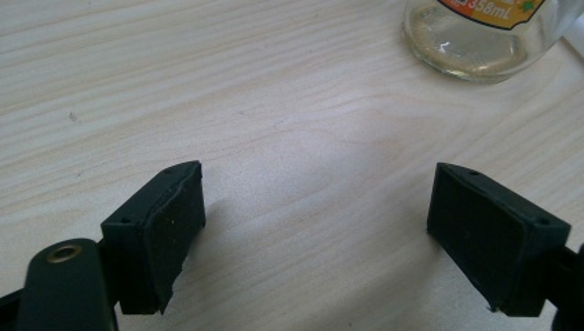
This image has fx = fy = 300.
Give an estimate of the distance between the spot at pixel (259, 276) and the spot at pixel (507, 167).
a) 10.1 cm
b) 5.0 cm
a

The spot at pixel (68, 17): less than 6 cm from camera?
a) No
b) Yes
a

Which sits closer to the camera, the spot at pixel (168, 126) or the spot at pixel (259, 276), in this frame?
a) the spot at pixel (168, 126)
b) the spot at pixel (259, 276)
b

